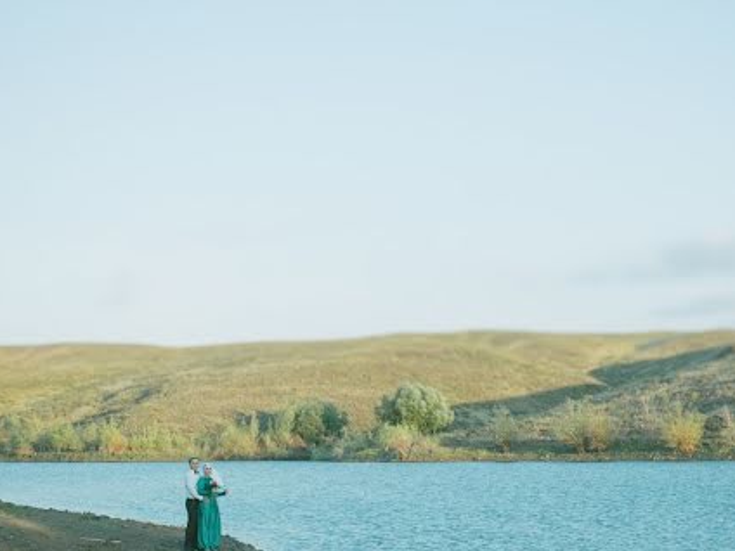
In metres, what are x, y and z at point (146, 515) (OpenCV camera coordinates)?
(-6.23, 6.82, 33.01)

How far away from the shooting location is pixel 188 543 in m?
23.0

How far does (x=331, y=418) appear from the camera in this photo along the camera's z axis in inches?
2557

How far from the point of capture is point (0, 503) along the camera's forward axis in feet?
91.5

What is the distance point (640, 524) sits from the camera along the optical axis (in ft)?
93.4

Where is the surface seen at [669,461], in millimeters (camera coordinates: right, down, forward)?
(13759, 8464, 51256)

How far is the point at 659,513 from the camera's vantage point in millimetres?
30714

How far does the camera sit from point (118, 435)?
221ft

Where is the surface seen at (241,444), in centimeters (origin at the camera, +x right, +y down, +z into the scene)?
(-687, 933, 6392)

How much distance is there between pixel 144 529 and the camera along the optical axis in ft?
84.9

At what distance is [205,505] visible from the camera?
22738 mm

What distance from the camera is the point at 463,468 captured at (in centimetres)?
5173
